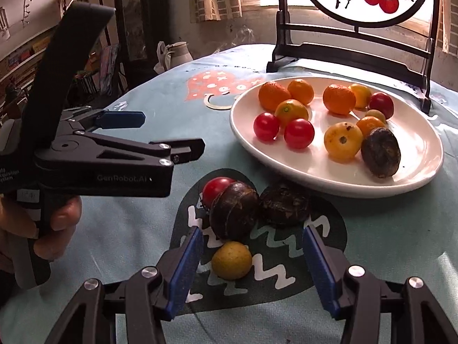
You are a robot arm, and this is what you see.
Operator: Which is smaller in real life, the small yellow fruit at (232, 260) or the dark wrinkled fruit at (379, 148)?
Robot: the small yellow fruit
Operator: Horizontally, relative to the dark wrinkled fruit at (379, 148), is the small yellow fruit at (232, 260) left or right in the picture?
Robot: left
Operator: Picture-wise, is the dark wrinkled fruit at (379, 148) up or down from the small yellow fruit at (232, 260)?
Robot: up
